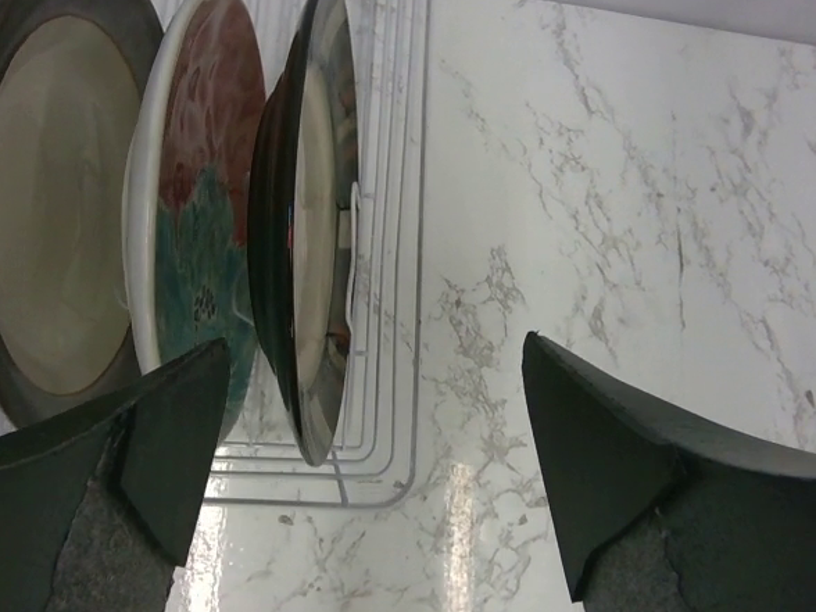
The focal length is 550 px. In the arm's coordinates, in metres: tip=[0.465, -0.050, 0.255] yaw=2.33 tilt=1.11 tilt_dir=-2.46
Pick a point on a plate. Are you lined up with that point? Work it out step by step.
Plate: pixel (64, 52)
Going straight down, the gripper lands at: (336, 381)
Gap right in the image ≈ -0.120 m
Gap up in the image ≈ 0.129 m
Image right, in the arm's axes = (cos(yaw), sin(yaw)) = (cos(2.33), sin(2.33)) = (-0.688, 0.725)
Image up, in the arm's axes = (-sin(yaw), cos(yaw)) = (-0.725, -0.688)
Move = gap right * image right + gap up * image up = -0.120 * (-0.688, 0.725) + 0.129 * (-0.725, -0.688) = (-0.011, -0.176) m
Goal = tip + move = (0.465, -0.050) + (-0.011, -0.176) = (0.454, -0.226) m
Length of the move = sqrt((-0.011)^2 + (-0.176)^2) = 0.176 m
Lined up (within 0.02 m)? 0.176 >= 0.02, so no
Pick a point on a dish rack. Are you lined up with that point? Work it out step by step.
Dish rack: pixel (258, 468)
Going straight down, the gripper lands at: (336, 381)
Gap right in the image ≈ -0.047 m
Gap up in the image ≈ -0.054 m
Image right, in the arm's axes = (cos(yaw), sin(yaw)) = (cos(2.33), sin(2.33)) = (-0.688, 0.725)
Image up, in the arm's axes = (-sin(yaw), cos(yaw)) = (-0.725, -0.688)
Move = gap right * image right + gap up * image up = -0.047 * (-0.688, 0.725) + (-0.054) * (-0.725, -0.688) = (0.071, 0.003) m
Goal = tip + move = (0.465, -0.050) + (0.071, 0.003) = (0.536, -0.047) m
Length of the move = sqrt(0.071^2 + 0.003^2) = 0.071 m
Lined up (within 0.02 m)? 0.071 >= 0.02, so no
